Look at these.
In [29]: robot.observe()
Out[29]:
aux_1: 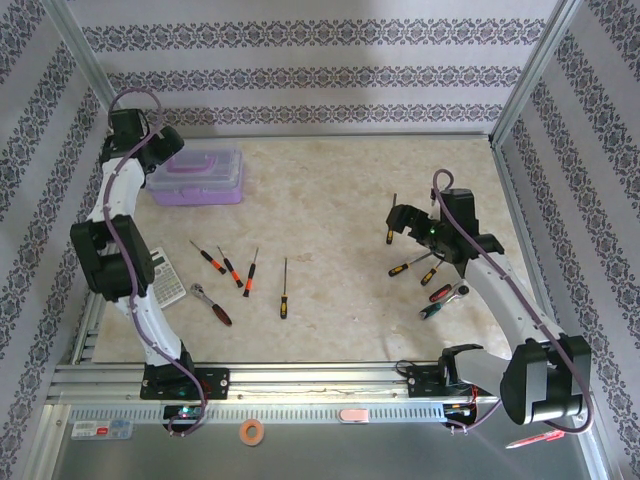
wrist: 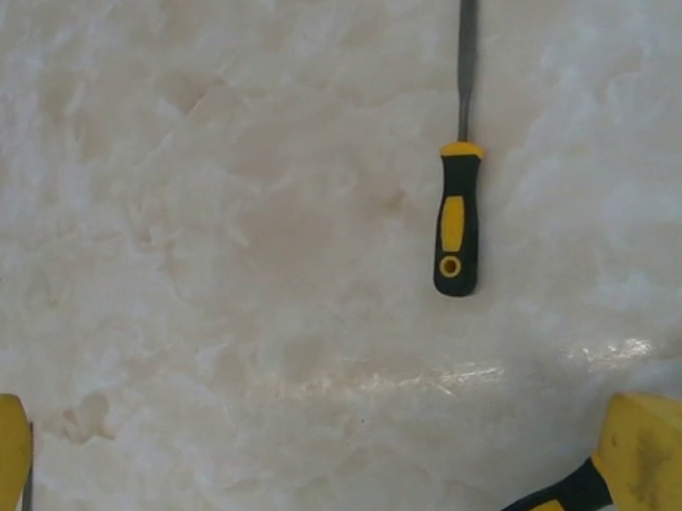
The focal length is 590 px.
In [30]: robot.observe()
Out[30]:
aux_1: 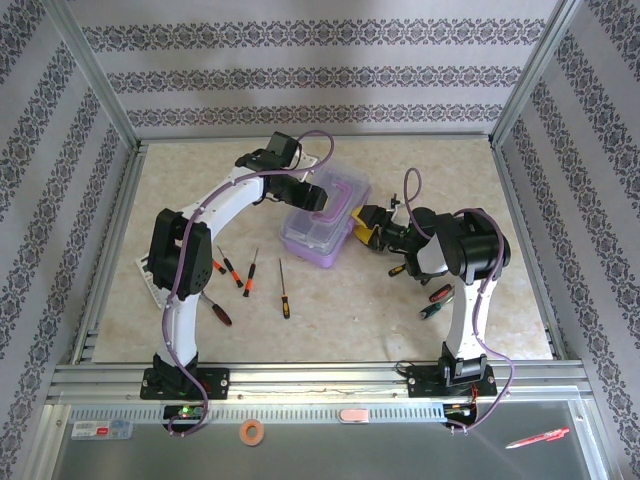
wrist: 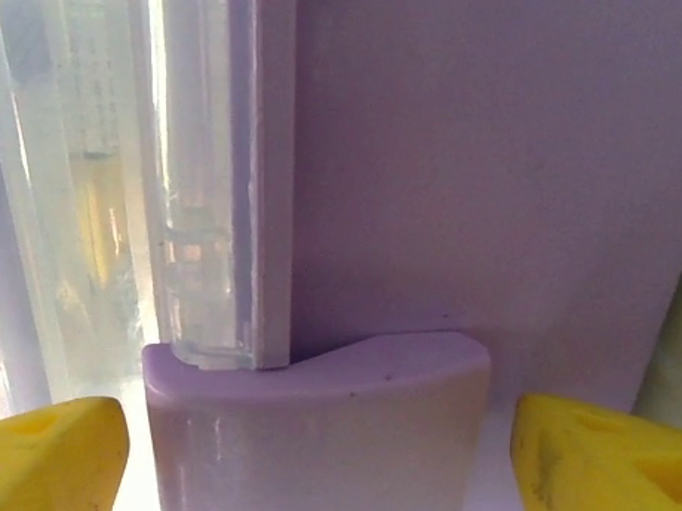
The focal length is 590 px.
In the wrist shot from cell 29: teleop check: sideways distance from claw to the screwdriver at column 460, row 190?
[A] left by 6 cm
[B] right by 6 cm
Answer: [B] right by 6 cm
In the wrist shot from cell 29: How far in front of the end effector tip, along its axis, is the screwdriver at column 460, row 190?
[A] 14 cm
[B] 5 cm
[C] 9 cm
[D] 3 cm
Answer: [A] 14 cm
